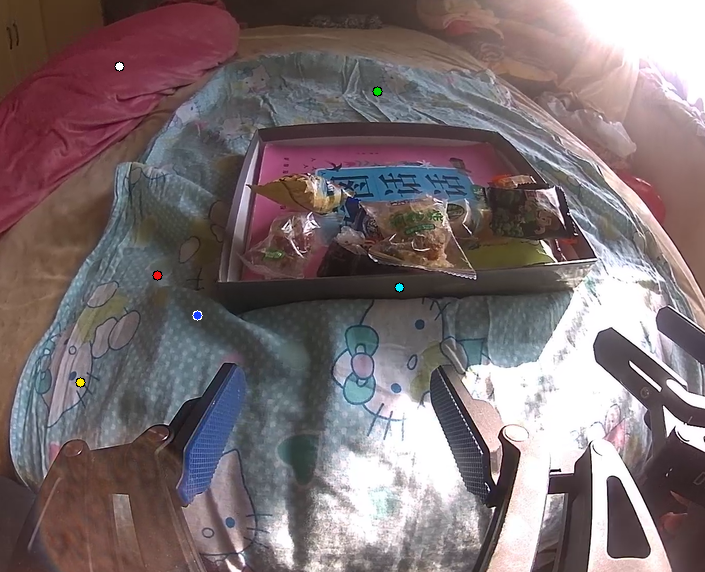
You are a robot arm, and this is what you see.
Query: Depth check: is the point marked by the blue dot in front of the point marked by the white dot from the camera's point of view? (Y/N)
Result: Y
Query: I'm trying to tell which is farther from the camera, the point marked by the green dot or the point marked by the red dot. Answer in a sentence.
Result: The point marked by the green dot is further away.
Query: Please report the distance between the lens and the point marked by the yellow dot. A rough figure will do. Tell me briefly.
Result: Close to 0.16 m.
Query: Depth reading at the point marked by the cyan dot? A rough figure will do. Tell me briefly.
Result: Roughly 0.21 m from the viewpoint.
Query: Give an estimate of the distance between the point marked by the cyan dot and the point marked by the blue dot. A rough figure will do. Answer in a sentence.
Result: I get 0.13 m.
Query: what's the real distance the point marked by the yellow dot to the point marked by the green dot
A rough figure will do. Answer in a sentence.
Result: It comes to 0.60 m.
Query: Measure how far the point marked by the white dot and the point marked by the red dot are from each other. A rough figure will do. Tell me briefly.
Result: 0.56 m or so.
